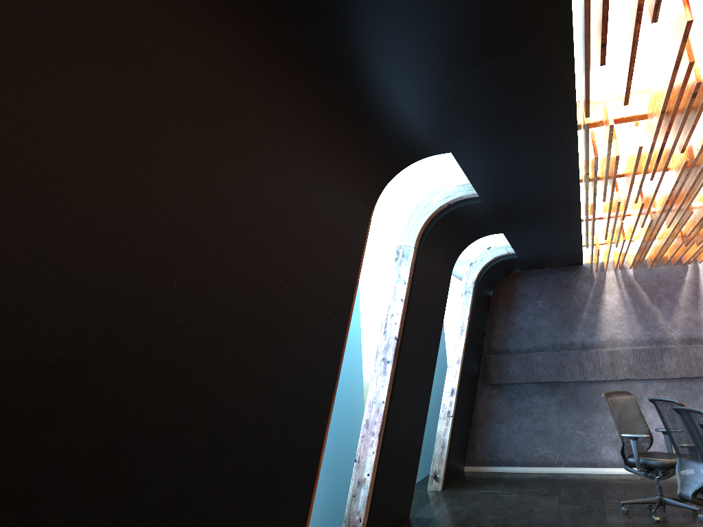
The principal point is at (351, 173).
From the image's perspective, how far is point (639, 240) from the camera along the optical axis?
744 cm

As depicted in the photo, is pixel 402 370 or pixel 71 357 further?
pixel 402 370

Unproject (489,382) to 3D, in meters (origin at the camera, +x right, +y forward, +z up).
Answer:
(2.24, 9.75, -3.39)

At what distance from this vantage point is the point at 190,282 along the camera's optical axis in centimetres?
259

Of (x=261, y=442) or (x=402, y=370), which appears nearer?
(x=261, y=442)

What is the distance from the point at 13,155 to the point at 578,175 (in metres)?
4.37

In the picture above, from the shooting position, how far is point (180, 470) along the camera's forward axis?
2668mm

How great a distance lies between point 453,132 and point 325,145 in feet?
3.21

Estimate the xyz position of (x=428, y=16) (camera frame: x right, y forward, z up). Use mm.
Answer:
(345, 2716, 709)

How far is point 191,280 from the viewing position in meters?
2.59

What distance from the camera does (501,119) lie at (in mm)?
3857

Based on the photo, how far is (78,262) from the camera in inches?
79.5

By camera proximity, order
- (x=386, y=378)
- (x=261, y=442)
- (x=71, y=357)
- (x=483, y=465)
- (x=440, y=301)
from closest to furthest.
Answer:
(x=71, y=357), (x=261, y=442), (x=386, y=378), (x=440, y=301), (x=483, y=465)

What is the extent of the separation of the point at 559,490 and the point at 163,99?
7.75 metres

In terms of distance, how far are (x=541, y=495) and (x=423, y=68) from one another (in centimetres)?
662

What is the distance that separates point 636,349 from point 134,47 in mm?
9211

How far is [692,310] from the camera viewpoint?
906cm

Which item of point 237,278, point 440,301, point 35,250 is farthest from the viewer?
point 440,301

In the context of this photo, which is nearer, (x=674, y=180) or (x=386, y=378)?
(x=674, y=180)

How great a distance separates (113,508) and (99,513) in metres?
0.07

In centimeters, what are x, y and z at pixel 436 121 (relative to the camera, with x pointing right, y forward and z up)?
(54, 384, 33)

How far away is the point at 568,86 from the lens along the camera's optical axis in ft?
11.3

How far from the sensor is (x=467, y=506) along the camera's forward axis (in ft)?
23.2
